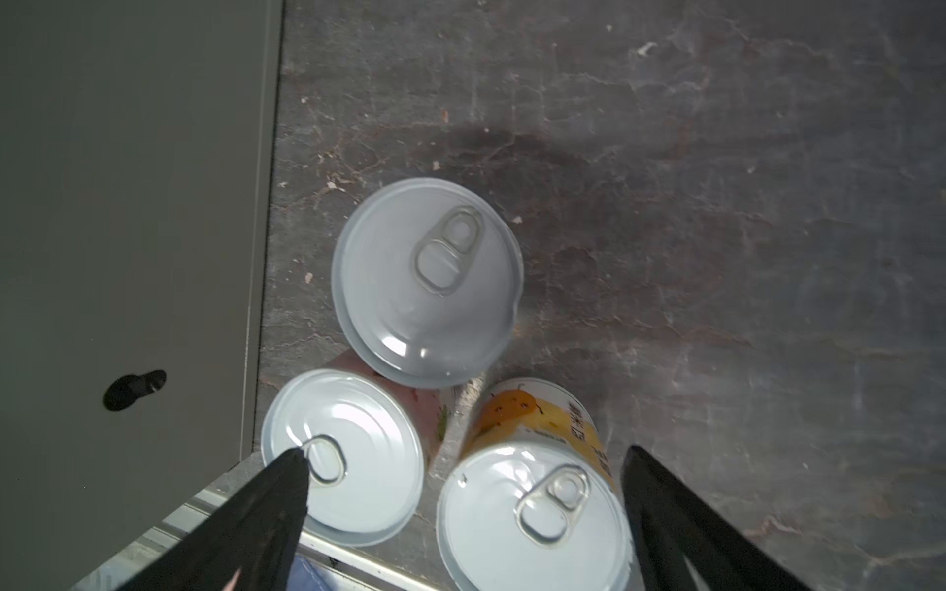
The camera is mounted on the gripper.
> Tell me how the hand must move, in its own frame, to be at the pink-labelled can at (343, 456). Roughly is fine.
Left: 5 cm, down: 4 cm, forward: 3 cm
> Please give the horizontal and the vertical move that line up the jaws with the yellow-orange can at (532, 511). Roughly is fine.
Right: 3 cm, down: 4 cm
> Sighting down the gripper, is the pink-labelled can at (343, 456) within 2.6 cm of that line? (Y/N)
N
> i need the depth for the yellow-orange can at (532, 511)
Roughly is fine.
~13 cm
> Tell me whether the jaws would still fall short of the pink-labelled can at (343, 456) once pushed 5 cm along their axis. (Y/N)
N
